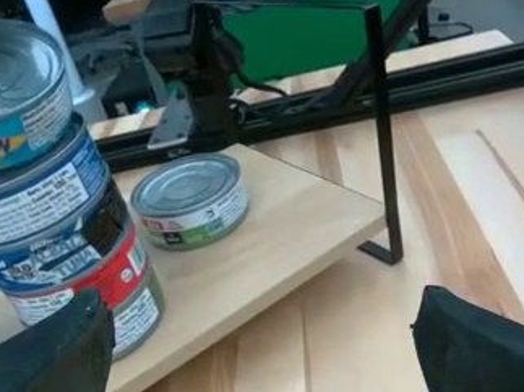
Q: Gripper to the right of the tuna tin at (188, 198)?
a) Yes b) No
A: a
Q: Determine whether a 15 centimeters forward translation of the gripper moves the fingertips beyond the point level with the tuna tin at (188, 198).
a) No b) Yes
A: a
